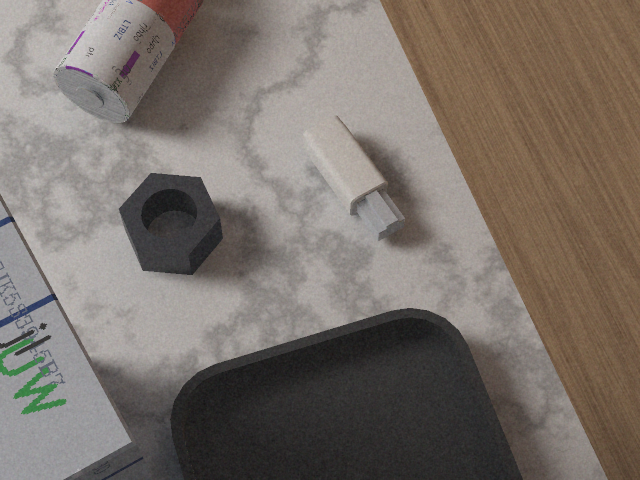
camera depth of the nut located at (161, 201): 450 millimeters
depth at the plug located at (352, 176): 450 millimeters
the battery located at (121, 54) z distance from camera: 452 millimeters
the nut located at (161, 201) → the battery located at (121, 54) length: 57 millimeters
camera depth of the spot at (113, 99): 455 millimeters
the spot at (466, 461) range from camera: 413 millimeters
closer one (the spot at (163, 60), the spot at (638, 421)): the spot at (638, 421)
